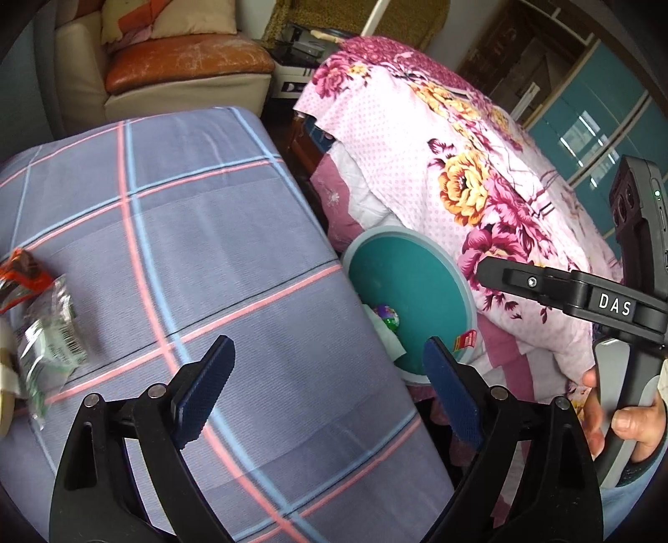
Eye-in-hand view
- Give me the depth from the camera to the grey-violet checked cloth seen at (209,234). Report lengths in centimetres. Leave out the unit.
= 20.6
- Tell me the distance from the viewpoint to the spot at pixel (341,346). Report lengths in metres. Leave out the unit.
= 0.201
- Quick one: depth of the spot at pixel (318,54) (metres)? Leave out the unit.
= 1.056
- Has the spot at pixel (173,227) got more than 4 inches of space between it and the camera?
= Yes
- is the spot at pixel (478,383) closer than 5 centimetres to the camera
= No
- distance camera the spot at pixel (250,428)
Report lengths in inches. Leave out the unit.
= 5.8
